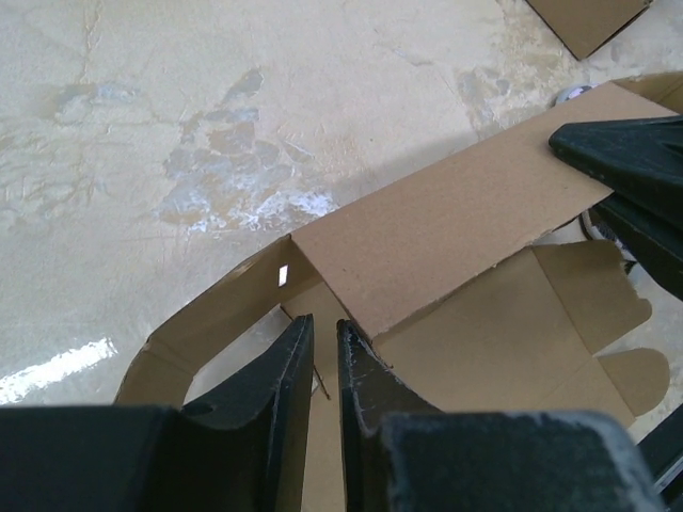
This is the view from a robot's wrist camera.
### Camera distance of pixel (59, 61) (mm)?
About 232 millimetres.

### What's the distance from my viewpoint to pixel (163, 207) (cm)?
Its depth is about 23.0 centimetres.

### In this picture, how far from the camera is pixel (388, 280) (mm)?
Looks like 140 millimetres.

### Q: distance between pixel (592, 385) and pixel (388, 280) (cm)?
It comes to 22.0 centimetres.

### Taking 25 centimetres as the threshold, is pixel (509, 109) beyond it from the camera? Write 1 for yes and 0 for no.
1

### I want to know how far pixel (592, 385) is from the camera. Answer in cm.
Roughly 27.8 centimetres.

